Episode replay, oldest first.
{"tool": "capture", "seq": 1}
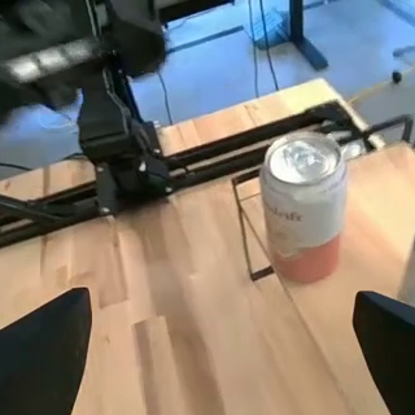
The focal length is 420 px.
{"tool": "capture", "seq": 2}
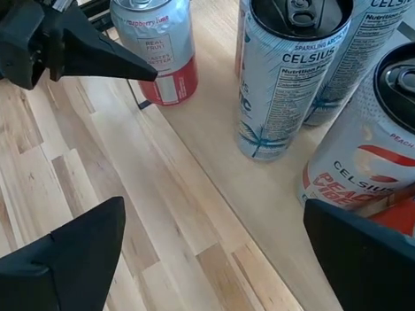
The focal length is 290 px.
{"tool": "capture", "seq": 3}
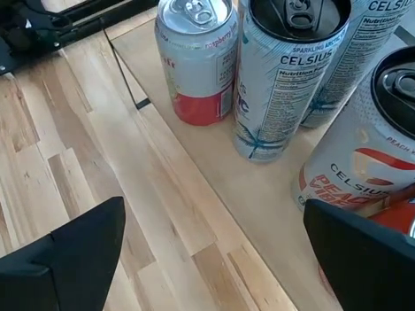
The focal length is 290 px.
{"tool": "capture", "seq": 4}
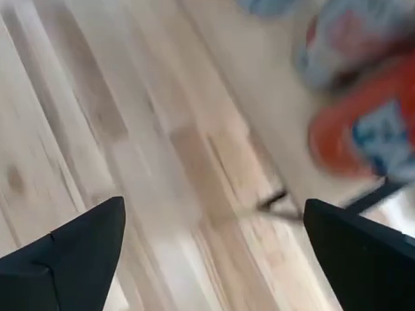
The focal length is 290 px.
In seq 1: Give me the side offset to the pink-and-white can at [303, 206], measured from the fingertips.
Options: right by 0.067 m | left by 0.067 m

right by 0.067 m

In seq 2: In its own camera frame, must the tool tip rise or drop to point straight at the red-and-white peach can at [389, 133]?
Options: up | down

up

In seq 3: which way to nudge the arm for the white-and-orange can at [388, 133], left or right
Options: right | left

right

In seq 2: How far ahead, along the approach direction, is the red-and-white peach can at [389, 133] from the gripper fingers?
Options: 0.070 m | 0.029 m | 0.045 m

0.029 m

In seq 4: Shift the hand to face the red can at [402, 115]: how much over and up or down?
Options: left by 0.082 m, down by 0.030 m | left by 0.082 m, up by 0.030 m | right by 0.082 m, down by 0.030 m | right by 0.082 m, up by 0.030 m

right by 0.082 m, up by 0.030 m

